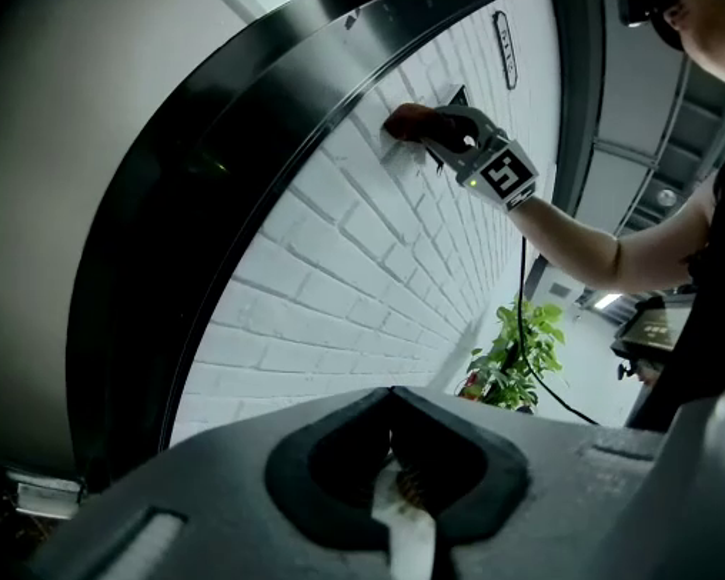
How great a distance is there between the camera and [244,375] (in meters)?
0.310

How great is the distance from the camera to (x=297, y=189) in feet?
0.830

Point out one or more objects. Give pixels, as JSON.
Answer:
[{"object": "thin cable", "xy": [520, 317]}]

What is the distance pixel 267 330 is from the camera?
310 millimetres

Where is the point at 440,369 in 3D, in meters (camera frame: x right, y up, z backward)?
(0.425, -0.446, -1.106)

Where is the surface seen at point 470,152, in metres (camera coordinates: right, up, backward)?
(0.156, 0.209, -0.264)

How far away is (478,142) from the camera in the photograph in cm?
24.8

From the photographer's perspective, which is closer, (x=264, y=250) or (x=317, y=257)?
(x=264, y=250)

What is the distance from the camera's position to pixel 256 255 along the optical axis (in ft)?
0.837

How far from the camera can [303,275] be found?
313mm

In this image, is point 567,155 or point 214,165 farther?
point 567,155

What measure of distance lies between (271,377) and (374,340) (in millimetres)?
253

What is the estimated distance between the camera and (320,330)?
38.3 centimetres

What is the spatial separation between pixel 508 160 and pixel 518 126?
75.9 cm

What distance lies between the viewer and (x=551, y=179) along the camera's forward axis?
53.29 inches

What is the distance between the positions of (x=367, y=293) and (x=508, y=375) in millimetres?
1178

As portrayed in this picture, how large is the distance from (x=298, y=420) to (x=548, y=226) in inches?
15.53

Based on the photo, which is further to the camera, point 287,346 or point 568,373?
point 568,373
